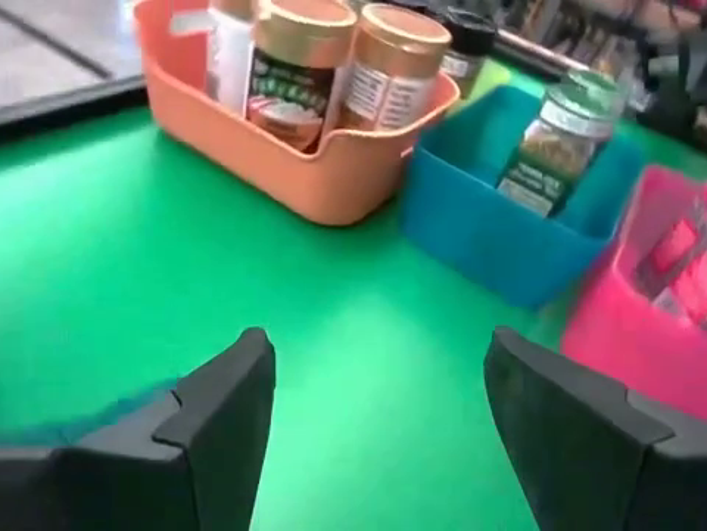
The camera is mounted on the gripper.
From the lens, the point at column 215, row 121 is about 318 mm away.
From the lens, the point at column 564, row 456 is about 76 mm away.
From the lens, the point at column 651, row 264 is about 339 mm away.
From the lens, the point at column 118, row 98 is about 372 mm away.
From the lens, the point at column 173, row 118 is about 339 mm away.
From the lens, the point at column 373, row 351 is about 270 mm away.
